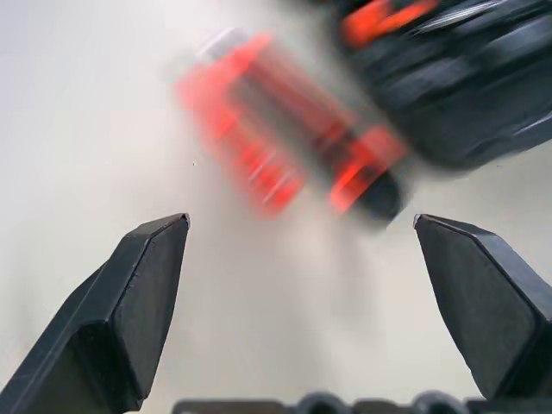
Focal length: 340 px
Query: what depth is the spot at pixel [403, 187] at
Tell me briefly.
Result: The spot at pixel [403, 187] sits about 6.8 inches away.
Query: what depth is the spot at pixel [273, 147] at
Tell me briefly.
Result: The spot at pixel [273, 147] sits about 7.3 inches away.
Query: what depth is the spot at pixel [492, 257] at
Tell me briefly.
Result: The spot at pixel [492, 257] sits about 2.7 inches away.
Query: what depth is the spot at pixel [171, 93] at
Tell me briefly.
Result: The spot at pixel [171, 93] sits about 7.8 inches away.
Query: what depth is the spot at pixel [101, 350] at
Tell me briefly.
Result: The spot at pixel [101, 350] sits about 2.4 inches away.
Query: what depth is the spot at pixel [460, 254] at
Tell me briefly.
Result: The spot at pixel [460, 254] sits about 3.1 inches away.
